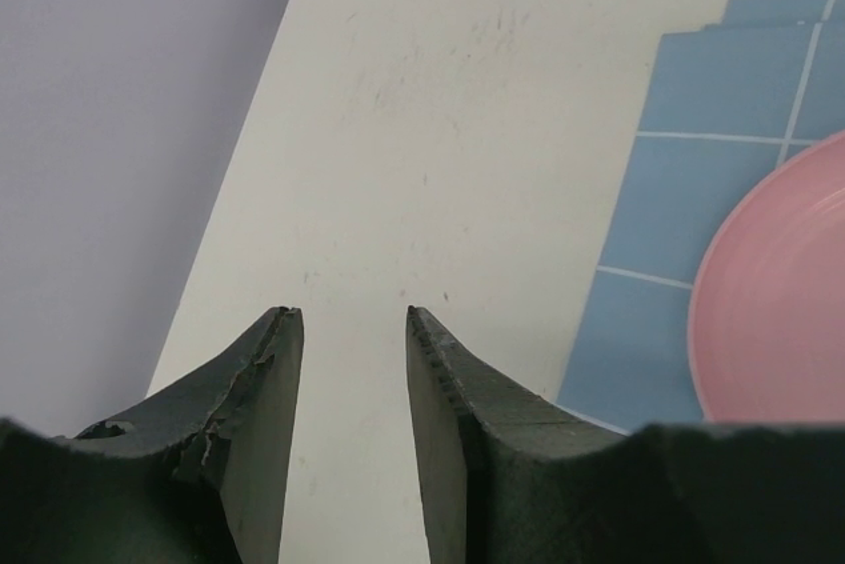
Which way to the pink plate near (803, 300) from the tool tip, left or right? right
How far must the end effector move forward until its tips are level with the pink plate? 6.8 centimeters
